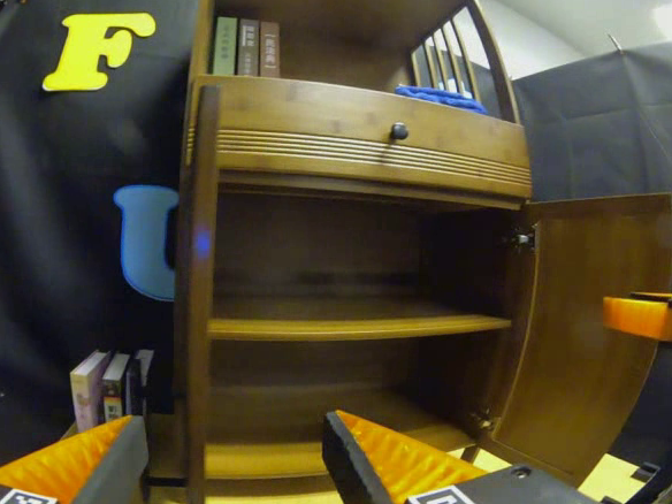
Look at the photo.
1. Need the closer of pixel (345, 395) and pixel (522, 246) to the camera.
pixel (522, 246)
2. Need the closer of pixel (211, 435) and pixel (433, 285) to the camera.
pixel (211, 435)
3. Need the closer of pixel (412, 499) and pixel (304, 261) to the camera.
pixel (412, 499)
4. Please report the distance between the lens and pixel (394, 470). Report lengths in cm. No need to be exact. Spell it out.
ten centimetres
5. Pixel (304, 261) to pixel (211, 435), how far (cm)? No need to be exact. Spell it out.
forty-six centimetres
